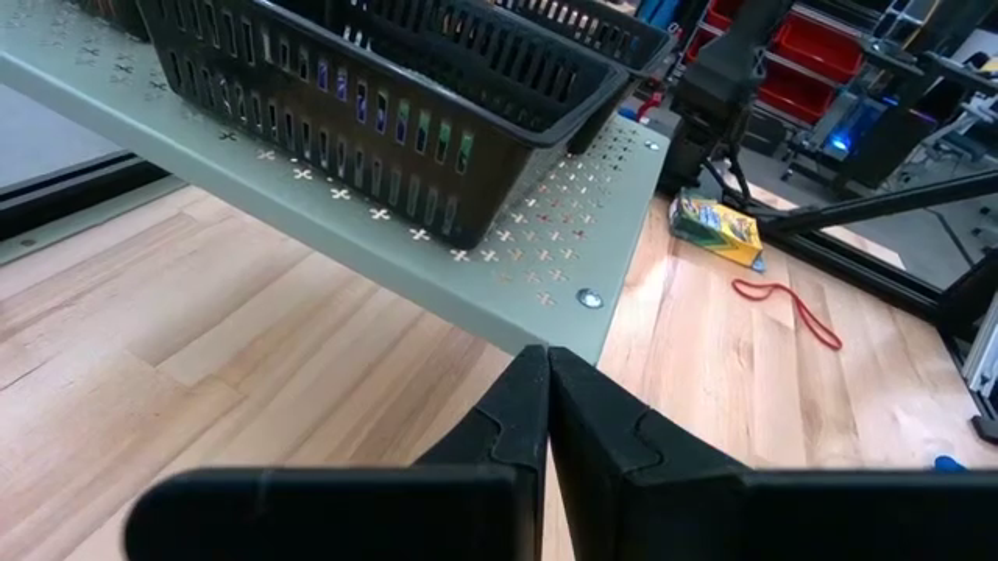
So how long's the yellow-green crayon box? Measure in centimeters. No need to be exact.
It comes to about 11 cm.
Tell me the distance from the camera to the yellow-green crayon box. Measure in centimeters. No need to be exact.
56 cm or so.
